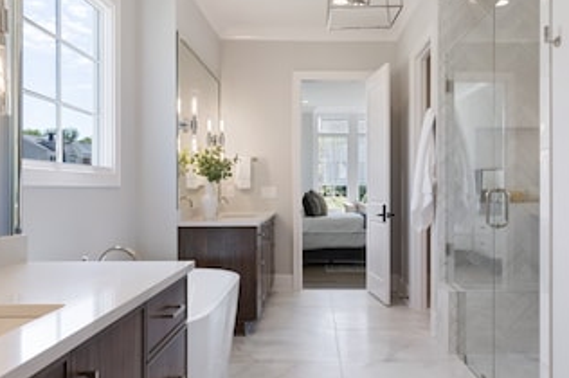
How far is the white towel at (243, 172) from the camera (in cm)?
571.1
